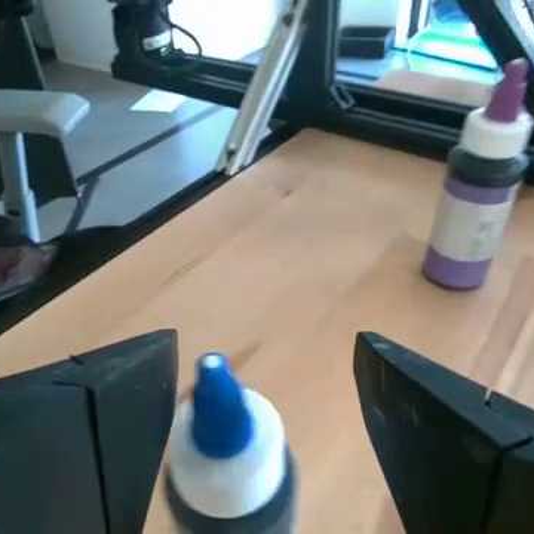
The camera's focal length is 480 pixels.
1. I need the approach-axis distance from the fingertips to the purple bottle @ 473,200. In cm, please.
13.7cm
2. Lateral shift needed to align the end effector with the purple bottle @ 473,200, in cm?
right by 11.1cm
